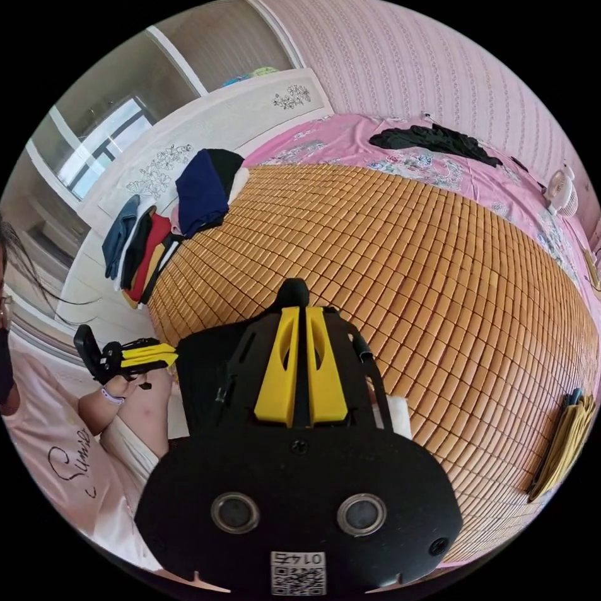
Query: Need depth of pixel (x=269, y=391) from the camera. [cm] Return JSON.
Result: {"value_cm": 6.4}
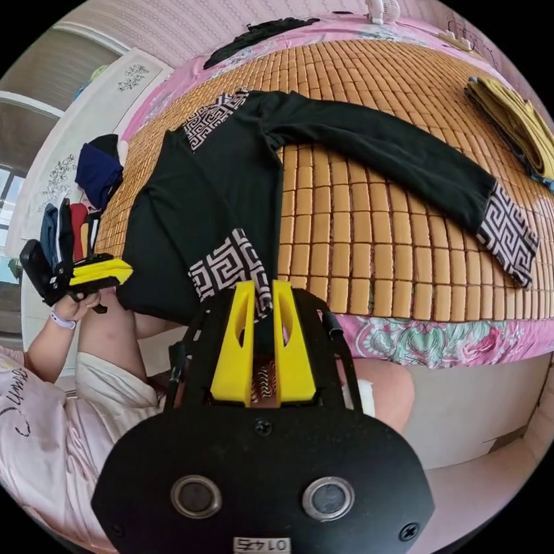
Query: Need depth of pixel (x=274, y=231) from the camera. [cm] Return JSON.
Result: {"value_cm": 27.0}
